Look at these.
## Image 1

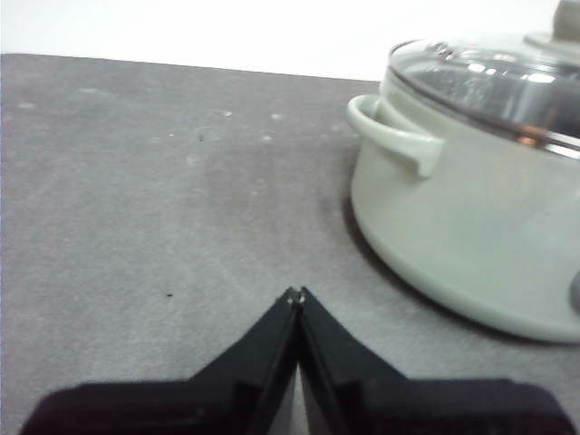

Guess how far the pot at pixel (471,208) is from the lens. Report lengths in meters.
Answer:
Close to 0.232 m.
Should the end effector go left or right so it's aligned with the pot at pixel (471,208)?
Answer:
Going by the photo, right.
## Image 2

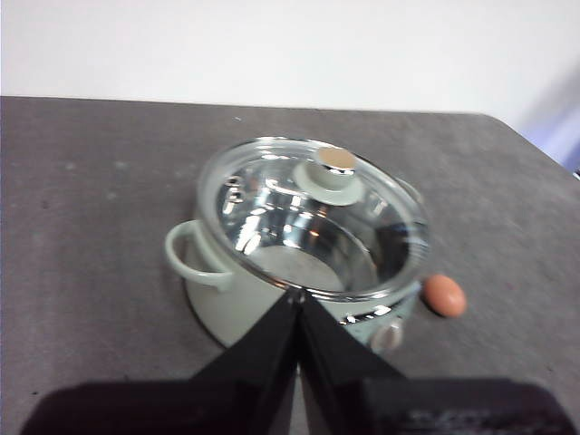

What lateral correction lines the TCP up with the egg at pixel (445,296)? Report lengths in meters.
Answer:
Just about 0.183 m to the right.
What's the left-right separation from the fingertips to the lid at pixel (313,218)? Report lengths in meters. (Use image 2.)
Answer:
0.021 m to the right or so.
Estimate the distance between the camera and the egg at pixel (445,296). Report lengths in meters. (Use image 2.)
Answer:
Around 0.508 m.
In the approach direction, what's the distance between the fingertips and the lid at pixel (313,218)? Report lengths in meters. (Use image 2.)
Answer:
Around 0.376 m to go.
